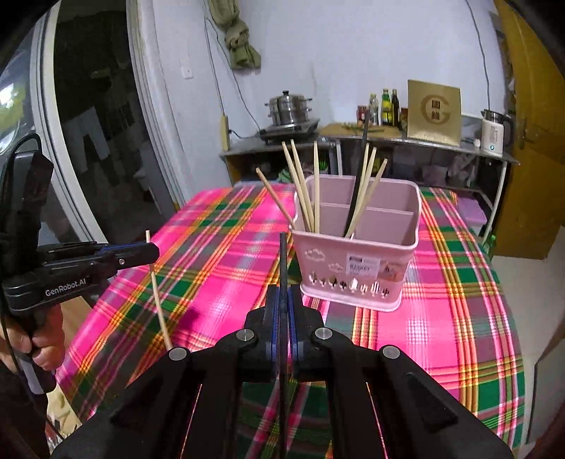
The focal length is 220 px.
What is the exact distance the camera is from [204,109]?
3.581 feet

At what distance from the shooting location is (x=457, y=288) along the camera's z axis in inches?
9.47

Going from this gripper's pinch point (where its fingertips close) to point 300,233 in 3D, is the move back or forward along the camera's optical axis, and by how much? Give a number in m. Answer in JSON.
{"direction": "forward", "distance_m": 0.114}

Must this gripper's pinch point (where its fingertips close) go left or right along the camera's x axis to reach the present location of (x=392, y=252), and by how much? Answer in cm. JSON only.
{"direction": "right", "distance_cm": 11.2}

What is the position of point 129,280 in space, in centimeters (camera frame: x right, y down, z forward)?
(-34.2, 9.7, 39.6)

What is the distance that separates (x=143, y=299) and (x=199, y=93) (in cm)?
122.2

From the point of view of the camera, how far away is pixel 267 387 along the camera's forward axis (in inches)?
8.00

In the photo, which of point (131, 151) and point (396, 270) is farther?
point (131, 151)

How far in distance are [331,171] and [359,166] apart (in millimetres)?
987

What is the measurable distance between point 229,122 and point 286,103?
0.418 m

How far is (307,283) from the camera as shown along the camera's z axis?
0.299 meters

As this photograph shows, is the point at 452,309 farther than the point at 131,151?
No

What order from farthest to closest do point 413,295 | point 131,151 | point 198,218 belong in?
1. point 131,151
2. point 198,218
3. point 413,295

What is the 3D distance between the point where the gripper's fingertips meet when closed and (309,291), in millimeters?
182

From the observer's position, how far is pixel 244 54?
1.145 meters

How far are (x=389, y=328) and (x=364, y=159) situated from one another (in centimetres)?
20.4

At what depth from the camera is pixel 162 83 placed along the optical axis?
2.688ft

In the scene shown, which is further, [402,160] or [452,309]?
[402,160]

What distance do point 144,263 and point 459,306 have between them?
381mm

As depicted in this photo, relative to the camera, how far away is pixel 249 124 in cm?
150.1

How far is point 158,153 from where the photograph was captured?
1.118 metres

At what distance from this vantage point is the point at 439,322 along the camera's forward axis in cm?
21.2

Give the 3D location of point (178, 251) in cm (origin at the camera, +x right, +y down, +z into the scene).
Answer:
(-23.0, 3.3, 44.9)

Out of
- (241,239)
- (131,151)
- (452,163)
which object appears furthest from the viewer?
(131,151)

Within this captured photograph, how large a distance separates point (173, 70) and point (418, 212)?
1321 millimetres

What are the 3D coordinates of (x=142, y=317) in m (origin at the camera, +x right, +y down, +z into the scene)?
(-0.243, 0.142, 0.306)

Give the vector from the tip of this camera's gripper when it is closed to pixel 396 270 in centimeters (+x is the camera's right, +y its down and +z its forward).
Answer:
(12.5, 0.0, 8.3)
